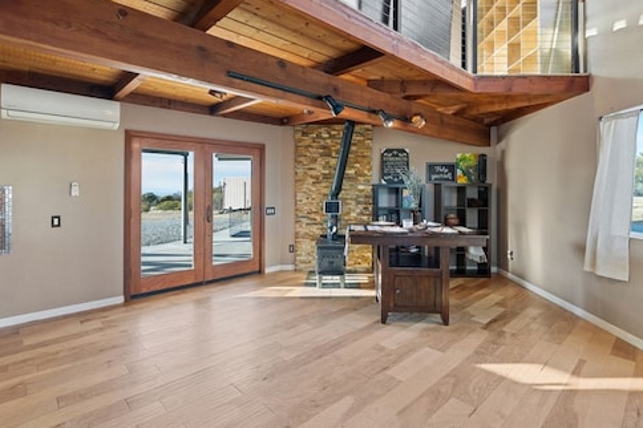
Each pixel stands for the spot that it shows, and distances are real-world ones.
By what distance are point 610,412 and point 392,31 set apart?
119 inches

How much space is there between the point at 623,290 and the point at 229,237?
15.4 ft

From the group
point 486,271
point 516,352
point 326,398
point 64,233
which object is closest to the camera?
point 326,398

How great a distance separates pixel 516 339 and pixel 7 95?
5223 millimetres

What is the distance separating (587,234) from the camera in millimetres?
3406

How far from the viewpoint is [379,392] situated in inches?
92.9

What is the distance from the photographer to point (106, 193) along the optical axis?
406 cm

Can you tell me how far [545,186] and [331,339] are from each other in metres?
3.30

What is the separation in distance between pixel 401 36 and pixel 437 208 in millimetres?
3276

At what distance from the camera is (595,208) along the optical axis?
3.27m

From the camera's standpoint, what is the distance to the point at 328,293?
4560mm

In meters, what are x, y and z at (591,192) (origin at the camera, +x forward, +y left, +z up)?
(3.44, -2.82, 0.24)

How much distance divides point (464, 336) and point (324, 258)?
6.91 feet

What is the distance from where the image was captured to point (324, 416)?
2.13 metres

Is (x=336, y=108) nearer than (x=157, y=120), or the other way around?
(x=336, y=108)

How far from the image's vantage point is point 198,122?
468 cm

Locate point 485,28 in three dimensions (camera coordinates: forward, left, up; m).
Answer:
(5.19, -2.65, 3.00)

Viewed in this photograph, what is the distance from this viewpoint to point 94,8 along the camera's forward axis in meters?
1.93

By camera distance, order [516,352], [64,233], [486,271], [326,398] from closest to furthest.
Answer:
[326,398], [516,352], [64,233], [486,271]

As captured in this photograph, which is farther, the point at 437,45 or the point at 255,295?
the point at 255,295

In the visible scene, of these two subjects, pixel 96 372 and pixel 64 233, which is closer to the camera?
pixel 96 372

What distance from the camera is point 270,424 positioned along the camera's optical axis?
6.82 feet

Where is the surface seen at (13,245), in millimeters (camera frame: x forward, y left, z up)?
(3518, 3051, -291)
